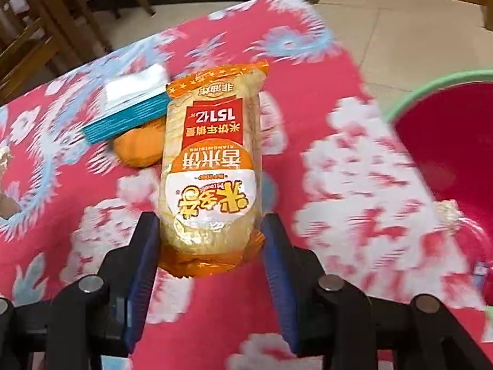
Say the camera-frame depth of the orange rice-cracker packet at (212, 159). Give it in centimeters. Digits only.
13.0
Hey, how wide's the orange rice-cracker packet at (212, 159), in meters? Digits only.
0.040
